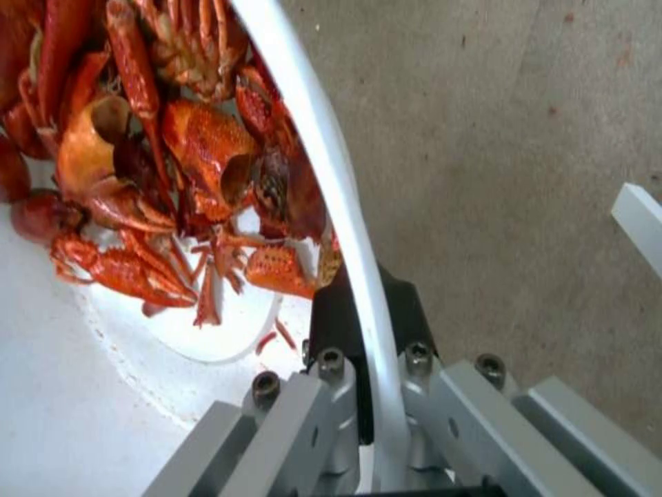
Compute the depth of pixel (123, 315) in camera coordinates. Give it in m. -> About 0.200m.
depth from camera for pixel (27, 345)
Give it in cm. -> About 18.6cm.
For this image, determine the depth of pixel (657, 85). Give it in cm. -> About 58.1cm.
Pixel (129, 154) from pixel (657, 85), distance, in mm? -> About 814mm.
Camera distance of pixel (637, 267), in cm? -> About 65.2cm.
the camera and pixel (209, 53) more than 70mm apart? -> Yes.
